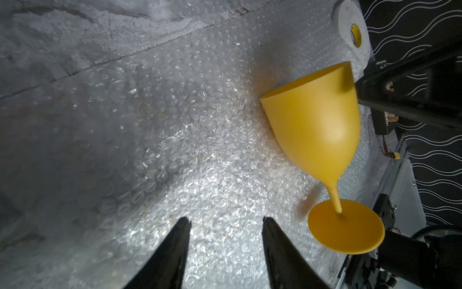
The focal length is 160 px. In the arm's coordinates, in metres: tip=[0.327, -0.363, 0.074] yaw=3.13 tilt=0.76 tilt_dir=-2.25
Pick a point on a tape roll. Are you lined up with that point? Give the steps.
Tape roll: pixel (349, 19)
Where the gripper would land if lowered vertically: (194, 203)
Offset right in the picture ≈ 0.276 m
Offset up in the picture ≈ 0.268 m
Picture right, in the arm's axes = (cos(yaw), sin(yaw)) = (cos(3.13), sin(3.13)) = (-1.000, 0.012)
Picture up, in the arm's axes = (-sin(yaw), cos(yaw)) = (-0.012, -1.000)
Move = offset right × picture right + offset up × picture up = 0.276 × (-1.000, 0.012) + 0.268 × (-0.012, -1.000) = (-0.279, -0.265) m
Target = tip + move = (0.327, -0.363) + (-0.279, -0.265) = (0.048, -0.628) m
Length of the move = √((-0.279)² + (-0.265)²) = 0.385 m
Lined up (within 0.02 m)? 0.385 ≥ 0.02, so no
